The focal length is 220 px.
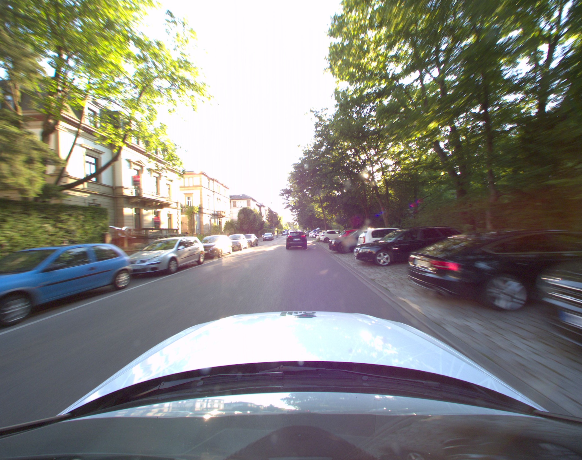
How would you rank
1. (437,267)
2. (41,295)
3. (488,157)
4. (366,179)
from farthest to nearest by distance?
1. (366,179)
2. (488,157)
3. (41,295)
4. (437,267)

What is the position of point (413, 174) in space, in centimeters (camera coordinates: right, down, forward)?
(888, -397, 1630)

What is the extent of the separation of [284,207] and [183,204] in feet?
81.8

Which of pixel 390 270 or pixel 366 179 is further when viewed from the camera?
pixel 366 179

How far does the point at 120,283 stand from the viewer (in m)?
6.37

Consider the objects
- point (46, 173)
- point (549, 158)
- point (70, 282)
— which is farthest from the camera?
point (46, 173)

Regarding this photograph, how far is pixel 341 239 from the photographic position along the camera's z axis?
13708mm

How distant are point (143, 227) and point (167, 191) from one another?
8378 mm

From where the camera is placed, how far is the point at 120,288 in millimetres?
6057

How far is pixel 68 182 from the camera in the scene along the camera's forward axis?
13.7 m

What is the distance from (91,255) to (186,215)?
111 feet

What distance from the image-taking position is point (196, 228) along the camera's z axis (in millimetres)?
38000

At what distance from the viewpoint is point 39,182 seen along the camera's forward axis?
8283mm

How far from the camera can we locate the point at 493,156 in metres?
7.62

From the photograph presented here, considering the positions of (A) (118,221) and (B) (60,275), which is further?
(A) (118,221)

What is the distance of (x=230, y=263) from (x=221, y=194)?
41853mm

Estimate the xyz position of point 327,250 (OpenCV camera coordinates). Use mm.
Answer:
(2412, 1565, 16004)

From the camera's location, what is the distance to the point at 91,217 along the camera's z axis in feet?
38.8

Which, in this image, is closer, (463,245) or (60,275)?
(463,245)

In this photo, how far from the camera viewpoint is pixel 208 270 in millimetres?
8075

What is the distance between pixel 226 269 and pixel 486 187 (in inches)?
483

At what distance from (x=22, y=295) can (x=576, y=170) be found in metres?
13.7

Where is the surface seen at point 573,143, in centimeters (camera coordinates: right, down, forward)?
(710, -215, 554)
